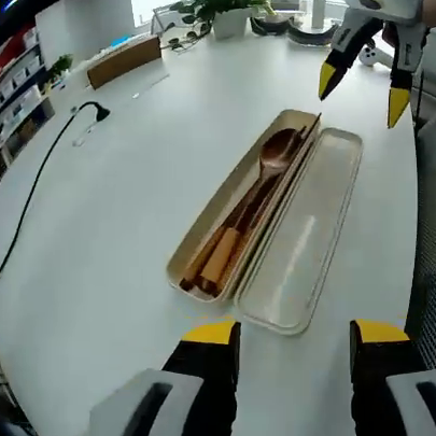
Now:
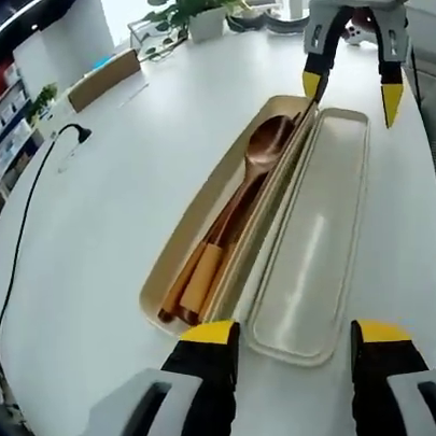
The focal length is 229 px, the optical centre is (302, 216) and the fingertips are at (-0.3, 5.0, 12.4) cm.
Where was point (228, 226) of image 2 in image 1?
[246, 215]
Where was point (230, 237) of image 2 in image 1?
[248, 223]
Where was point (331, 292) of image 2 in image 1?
[310, 279]
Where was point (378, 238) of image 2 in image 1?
[354, 241]
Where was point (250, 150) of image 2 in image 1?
[264, 154]
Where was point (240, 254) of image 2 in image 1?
[254, 240]
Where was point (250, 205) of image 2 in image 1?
[264, 199]
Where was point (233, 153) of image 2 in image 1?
[251, 154]
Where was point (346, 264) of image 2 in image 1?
[324, 258]
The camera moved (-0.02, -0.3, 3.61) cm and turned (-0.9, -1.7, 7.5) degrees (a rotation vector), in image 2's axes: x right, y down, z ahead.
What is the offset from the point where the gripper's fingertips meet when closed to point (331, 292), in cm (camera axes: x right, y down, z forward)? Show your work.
Same point in image 1: (310, 279)
Lens distortion: small
With the camera's turn undone = (310, 279) rotated by (0.9, 1.7, -7.5) degrees = (325, 273)
Parallax in y = 273 - 292 = -19 px
Pixels from centre = 273 - 216 = 57 px
Depth = (focal length * move down - pixels from centre * move ahead) / parallax = (229 * (-0.3) - 57 * 3.61) / (-19) = (-68.7 - 205.77) / (-19) = -274.47 / (-19) = 14.4 cm
Right of the camera ≈ 1.9 cm
Down from the camera ≈ 5.0 cm
From the fingertips = (right, down, depth) - fingertips = (1.9, 5.0, 14.4) - (-0.3, 5.0, 12.4) = (2.2, 0.0, 2.0) cm
If I closed now, would that point be between the fingertips? no
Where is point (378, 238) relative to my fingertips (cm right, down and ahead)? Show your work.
Same point in image 1: (354, 241)
Lens distortion: too large to triangulate
Estimated depth ≈ 15.6 cm
Right of the camera ≈ 5.4 cm
Down from the camera ≈ 1.6 cm
From the fingertips = (right, down, depth) - fingertips = (5.4, 1.6, 15.6) - (-0.3, 5.0, 12.4) = (5.7, -3.4, 3.2) cm
If I closed now, would that point be between the fingertips? no
